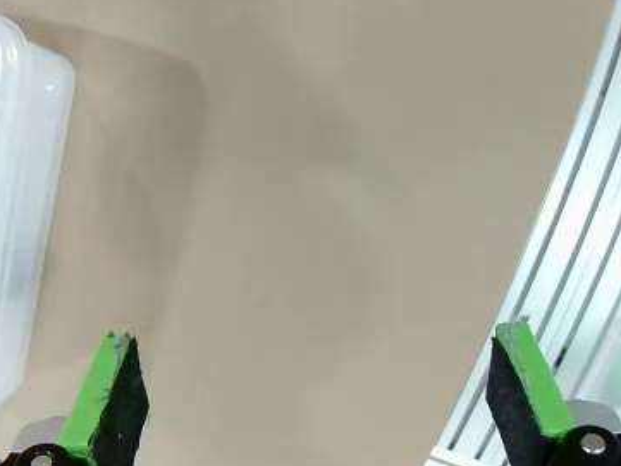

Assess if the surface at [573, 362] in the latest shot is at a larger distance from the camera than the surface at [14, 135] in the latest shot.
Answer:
yes
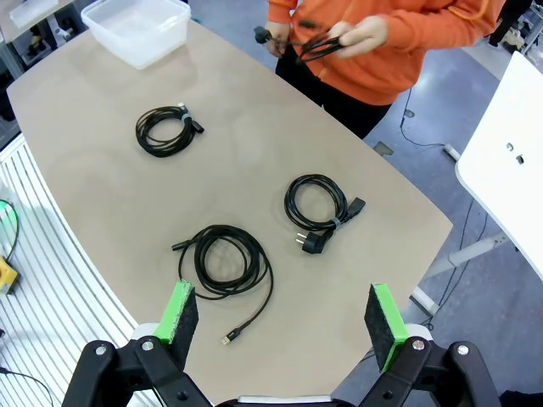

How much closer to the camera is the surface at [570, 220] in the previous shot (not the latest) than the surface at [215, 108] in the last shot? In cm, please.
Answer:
13.4
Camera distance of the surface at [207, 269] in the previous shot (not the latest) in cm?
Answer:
45.4
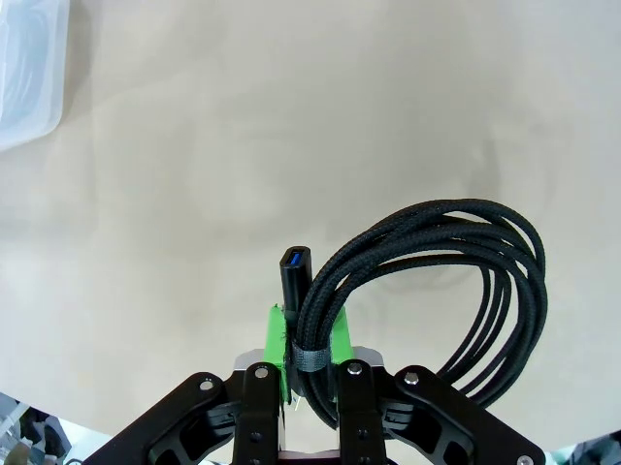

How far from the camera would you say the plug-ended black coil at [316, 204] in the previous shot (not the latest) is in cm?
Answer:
59.9
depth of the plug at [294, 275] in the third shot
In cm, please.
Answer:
13.2
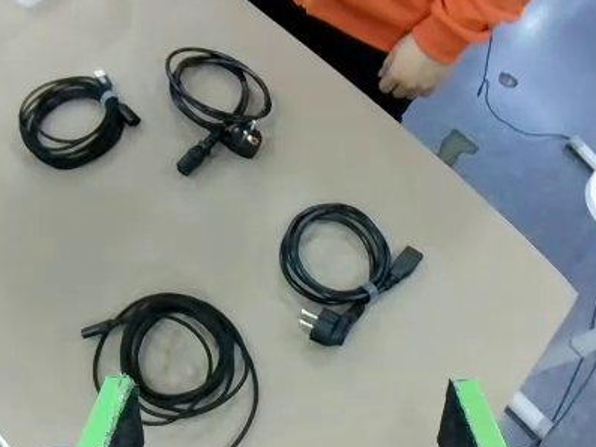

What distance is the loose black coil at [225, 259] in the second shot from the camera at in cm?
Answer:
54.1
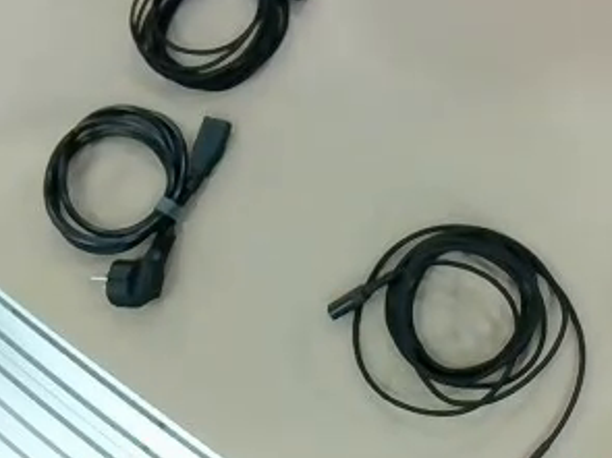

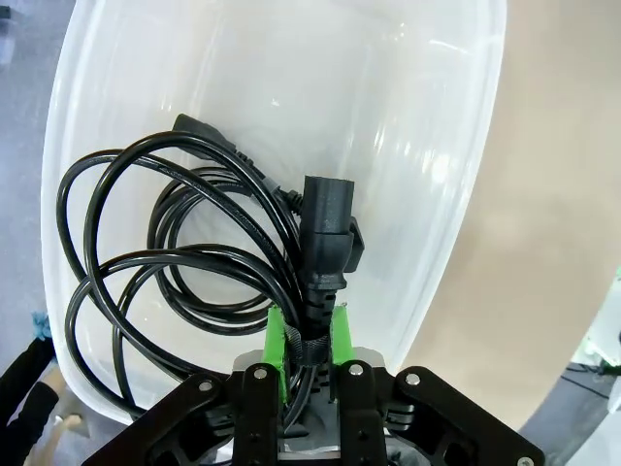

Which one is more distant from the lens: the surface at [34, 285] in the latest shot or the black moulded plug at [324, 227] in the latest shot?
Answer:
surface at [34, 285] in the latest shot
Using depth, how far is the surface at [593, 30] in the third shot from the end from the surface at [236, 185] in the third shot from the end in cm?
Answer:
236.0
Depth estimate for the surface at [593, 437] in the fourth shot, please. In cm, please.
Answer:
144.2
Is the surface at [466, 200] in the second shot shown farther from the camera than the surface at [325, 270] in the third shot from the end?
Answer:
yes
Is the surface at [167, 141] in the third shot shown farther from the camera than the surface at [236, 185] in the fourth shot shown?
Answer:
no
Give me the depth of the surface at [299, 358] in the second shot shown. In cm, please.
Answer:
48.4
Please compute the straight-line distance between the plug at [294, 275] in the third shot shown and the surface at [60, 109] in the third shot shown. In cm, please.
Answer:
25.8
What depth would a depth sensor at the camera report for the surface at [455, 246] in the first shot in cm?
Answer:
41.7
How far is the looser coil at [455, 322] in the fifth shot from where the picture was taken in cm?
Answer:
54.3
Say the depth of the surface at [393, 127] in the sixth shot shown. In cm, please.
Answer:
24.8
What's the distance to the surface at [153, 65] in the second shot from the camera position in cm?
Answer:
71.4
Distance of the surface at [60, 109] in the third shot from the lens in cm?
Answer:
22.8
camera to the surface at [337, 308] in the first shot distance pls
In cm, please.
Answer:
44.0
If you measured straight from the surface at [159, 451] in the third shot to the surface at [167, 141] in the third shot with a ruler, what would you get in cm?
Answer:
22.0
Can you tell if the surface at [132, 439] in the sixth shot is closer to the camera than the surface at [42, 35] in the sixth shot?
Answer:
yes
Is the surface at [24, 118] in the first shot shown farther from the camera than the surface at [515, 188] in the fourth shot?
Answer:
no
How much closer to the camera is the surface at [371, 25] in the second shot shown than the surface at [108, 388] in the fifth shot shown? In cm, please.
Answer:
25.9
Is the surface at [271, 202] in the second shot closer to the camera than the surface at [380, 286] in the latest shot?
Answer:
no
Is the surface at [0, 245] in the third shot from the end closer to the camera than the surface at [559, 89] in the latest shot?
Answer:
no
